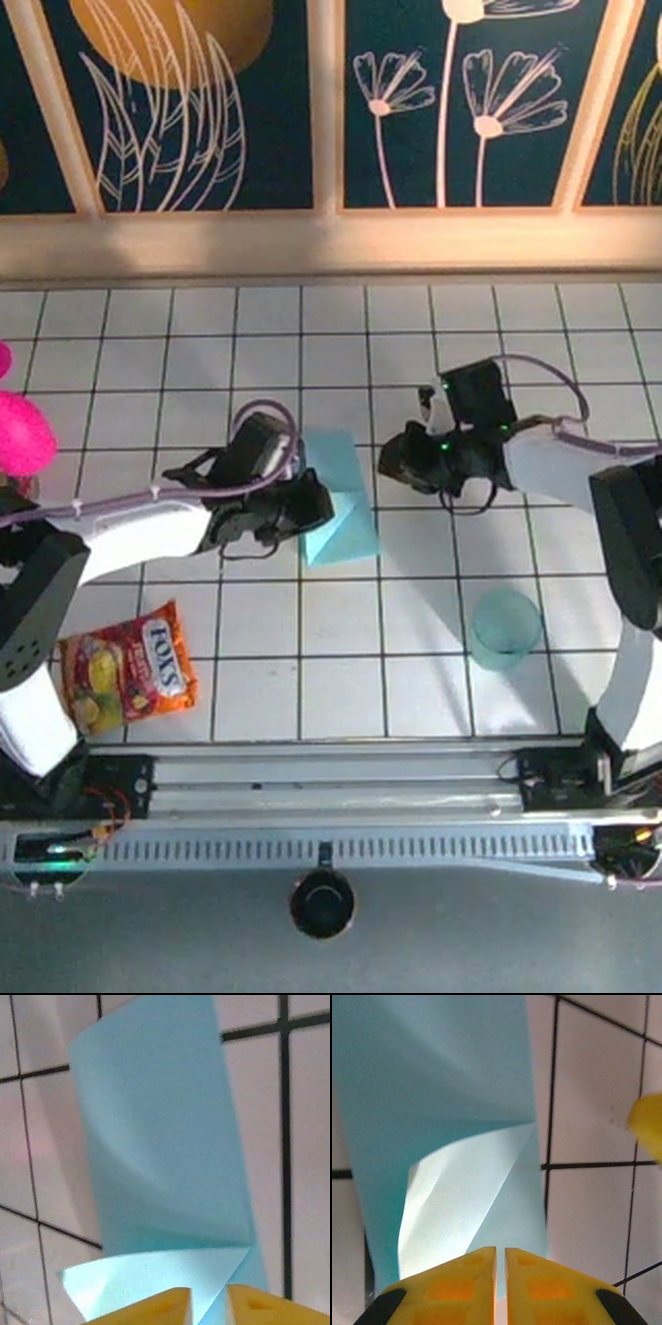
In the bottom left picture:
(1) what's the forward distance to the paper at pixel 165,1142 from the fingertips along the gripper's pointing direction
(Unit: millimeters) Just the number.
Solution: 83
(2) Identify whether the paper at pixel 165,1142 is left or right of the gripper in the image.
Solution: left
